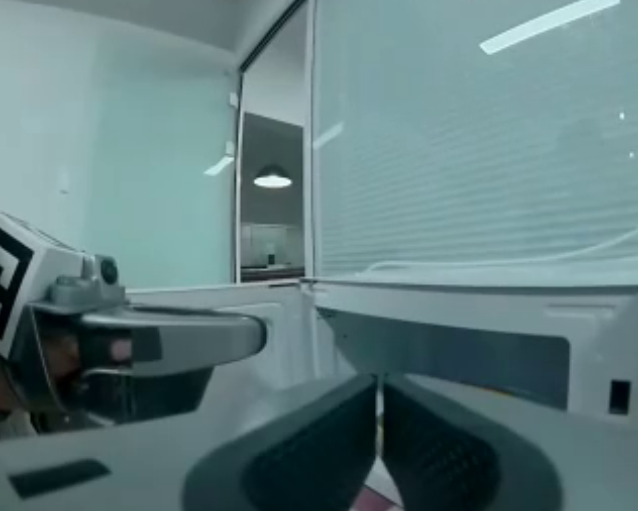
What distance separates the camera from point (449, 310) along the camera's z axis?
21.3 cm

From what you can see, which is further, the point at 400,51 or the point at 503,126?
the point at 400,51

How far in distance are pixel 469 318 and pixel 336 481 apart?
15.4 cm

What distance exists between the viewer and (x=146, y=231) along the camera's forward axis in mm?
1622

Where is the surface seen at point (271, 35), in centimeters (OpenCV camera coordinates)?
(-33.2, -129.0, 154.7)

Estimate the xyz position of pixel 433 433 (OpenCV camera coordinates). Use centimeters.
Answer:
(3.0, 5.2, 7.7)

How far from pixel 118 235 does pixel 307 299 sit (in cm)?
160.1

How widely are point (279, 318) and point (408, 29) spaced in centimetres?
81.8

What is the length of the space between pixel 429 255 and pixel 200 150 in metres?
1.633

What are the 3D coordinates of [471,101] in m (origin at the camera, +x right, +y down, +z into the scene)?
(0.321, -0.331, 0.542)

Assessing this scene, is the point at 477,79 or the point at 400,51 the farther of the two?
the point at 400,51

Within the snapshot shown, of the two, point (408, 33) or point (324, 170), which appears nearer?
point (408, 33)

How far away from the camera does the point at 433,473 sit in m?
0.078

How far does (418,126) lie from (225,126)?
1.577 m

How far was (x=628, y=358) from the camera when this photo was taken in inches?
4.29

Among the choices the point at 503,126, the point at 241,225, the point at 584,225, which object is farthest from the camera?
the point at 241,225

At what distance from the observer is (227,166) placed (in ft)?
6.152

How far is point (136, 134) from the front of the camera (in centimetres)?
159.6

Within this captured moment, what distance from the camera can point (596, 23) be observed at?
297 mm

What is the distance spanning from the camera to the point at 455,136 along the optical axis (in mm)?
585

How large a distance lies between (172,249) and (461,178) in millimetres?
1591

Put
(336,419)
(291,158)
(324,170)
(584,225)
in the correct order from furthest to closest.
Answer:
(291,158) → (324,170) → (584,225) → (336,419)

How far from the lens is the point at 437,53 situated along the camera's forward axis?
604mm
